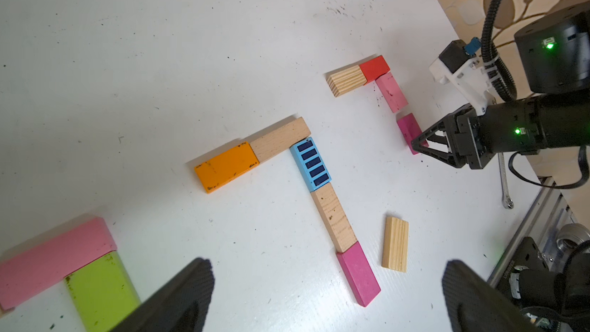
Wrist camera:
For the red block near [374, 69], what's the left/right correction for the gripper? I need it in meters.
About 0.07 m right, I think.

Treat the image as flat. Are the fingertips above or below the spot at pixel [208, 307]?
In the image, the fingertips are above the spot at pixel [208, 307].

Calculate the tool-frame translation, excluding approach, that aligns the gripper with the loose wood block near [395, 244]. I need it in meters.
Move the gripper 0.09 m right and 0.18 m down.

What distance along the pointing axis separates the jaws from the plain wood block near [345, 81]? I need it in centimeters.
Close to 29 cm.

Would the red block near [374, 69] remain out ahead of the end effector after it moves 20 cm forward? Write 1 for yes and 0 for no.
1

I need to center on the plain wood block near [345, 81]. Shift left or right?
From what I can see, right.

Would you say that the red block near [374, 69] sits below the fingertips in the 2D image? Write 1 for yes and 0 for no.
0.

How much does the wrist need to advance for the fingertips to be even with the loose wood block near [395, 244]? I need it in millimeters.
Roughly 160 mm ahead of the tips.

